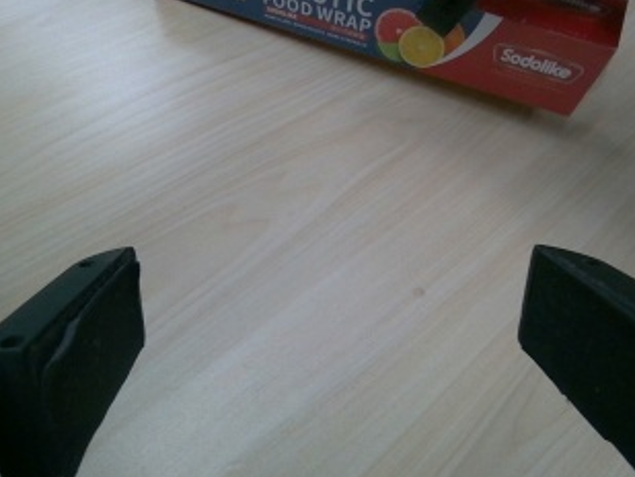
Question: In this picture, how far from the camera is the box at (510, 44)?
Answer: approx. 0.280 meters

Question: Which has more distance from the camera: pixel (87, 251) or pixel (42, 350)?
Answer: pixel (87, 251)

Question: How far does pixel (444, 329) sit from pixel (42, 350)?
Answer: approx. 0.206 meters

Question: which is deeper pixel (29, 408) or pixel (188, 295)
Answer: pixel (188, 295)

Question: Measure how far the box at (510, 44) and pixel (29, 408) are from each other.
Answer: approx. 0.307 meters

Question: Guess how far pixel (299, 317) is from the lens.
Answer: approx. 0.230 meters

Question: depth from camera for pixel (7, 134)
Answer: approx. 0.269 meters

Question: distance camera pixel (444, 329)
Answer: approx. 0.235 meters

